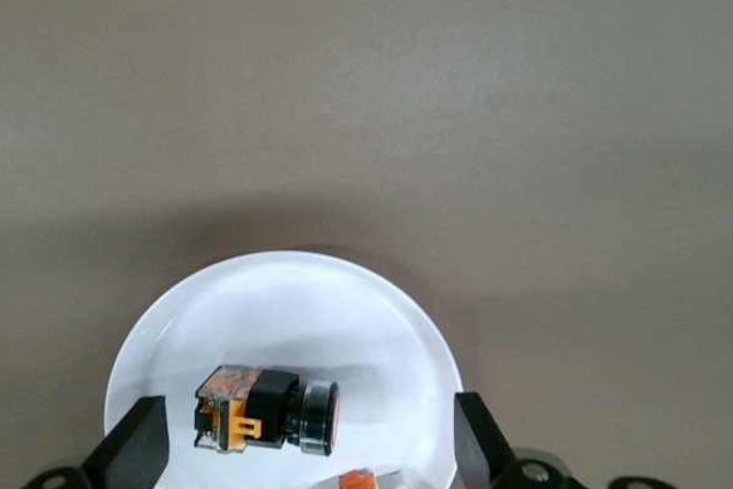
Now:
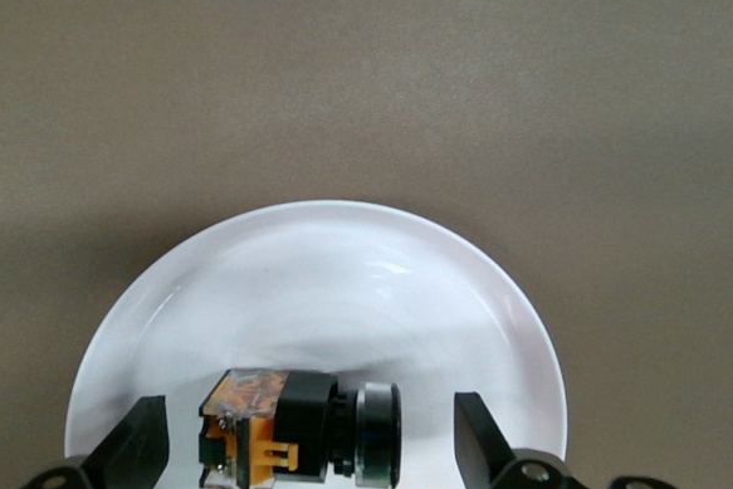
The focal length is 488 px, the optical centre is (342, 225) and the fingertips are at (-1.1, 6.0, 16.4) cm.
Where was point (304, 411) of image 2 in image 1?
[267, 398]
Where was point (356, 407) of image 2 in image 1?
[303, 398]
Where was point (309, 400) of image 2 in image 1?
[272, 391]
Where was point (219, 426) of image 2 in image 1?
[208, 405]
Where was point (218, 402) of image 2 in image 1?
[209, 389]
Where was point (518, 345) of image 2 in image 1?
[431, 354]
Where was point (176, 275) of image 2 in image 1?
[185, 297]
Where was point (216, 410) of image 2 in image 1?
[207, 394]
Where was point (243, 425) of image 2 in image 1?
[224, 405]
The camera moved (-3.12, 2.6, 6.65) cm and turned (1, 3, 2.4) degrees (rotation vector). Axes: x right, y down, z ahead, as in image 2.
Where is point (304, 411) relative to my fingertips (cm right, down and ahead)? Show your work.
Same point in image 1: (267, 398)
Lens distortion: small
With the camera's turn undone = (267, 398) rotated by (-1, -3, -2.4) degrees = (248, 413)
Shift in x = 248 - 304 = -56 px
Pixels from centre = 248 - 342 = -94 px
Depth = (focal length × move right - pixels from centre × move ahead) / shift = (488 × (-3.12) - (-94) × 6.65) / (-56) = (-1522.56 - (-625.1)) / (-56) = -897.46 / (-56) = 16.0 cm
Right of the camera = (x - centre x) × depth / focal length = (304 - 342) × 16.0 / 488 = -1.2 cm
Down from the camera = (y - centre y) × depth / focal length = (411 - 225) × 16.0 / 488 = 6.1 cm
From the fingertips = (right, down, depth) - fingertips = (-1.2, 6.1, 16.0) - (-1.1, 6.0, 16.4) = (-0.1, 0.1, -0.4) cm
Is that point where the fingertips would close? yes
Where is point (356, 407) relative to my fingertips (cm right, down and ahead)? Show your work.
Same point in image 1: (303, 398)
Lens distortion: small
With the camera's turn undone = (303, 398) rotated by (-1, -3, -2.4) degrees = (284, 411)
Shift in x = 284 - 356 = -72 px
Pixels from centre = 284 - 342 = -58 px
Depth = (focal length × move right - pixels from centre × move ahead) / shift = (488 × (-3.12) - (-58) × 6.65) / (-72) = (-1522.56 - (-385.7)) / (-72) = -1136.86 / (-72) = 15.8 cm
Right of the camera = (x - centre x) × depth / focal length = (356 - 342) × 15.8 / 488 = 0.5 cm
Down from the camera = (y - centre y) × depth / focal length = (407 - 225) × 15.8 / 488 = 5.9 cm
From the fingertips = (right, down, depth) - fingertips = (0.5, 5.9, 15.8) - (-1.1, 6.0, 16.4) = (1.6, -0.1, -0.6) cm
Is that point where the fingertips would close? yes
